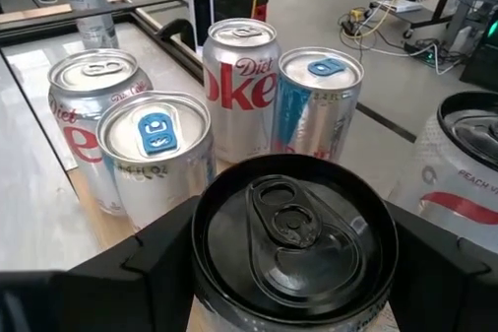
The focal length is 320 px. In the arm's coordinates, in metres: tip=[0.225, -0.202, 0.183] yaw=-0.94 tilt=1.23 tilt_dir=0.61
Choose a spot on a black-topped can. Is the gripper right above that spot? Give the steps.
Black-topped can: at (293, 228)
Going straight down, the gripper lands at: (288, 211)
Error right in the image ≈ -0.003 m
Error up in the image ≈ -0.019 m
Image right, in the arm's axes = (cos(yaw), sin(yaw)) = (cos(-0.94), sin(-0.94)) = (0.590, -0.808)
Image up, in the arm's axes = (-sin(yaw), cos(yaw)) = (0.808, 0.590)
Move = error right × image right + error up × image up = -0.003 × (0.590, -0.808) + (-0.019) × (0.808, 0.590) = (-0.017, -0.009) m
Target = tip + move = (0.225, -0.202) + (-0.017, -0.009) = (0.208, -0.211) m
Distance to move = √((-0.017)² + (-0.009)²) = 0.019 m
Lined up (within 0.02 m)? 0.019 < 0.02, so yes
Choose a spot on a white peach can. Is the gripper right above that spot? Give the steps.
White peach can: at (494, 174)
Going straight down, the gripper lands at: (288, 211)
Error right in the image ≈ 0.069 m
Error up in the image ≈ 0.006 m
Image right, in the arm's axes = (cos(yaw), sin(yaw)) = (cos(-0.94), sin(-0.94)) = (0.590, -0.808)
Image up, in the arm's axes = (-sin(yaw), cos(yaw)) = (0.808, 0.590)
Move = error right × image right + error up × image up = 0.069 × (0.590, -0.808) + 0.006 × (0.808, 0.590) = (0.046, -0.052) m
Target = tip + move = (0.225, -0.202) + (0.046, -0.052) = (0.271, -0.254) m
Distance to move = √(0.046² + (-0.052)²) = 0.069 m
Lined up (within 0.02 m)? 0.069 ≥ 0.02, so no
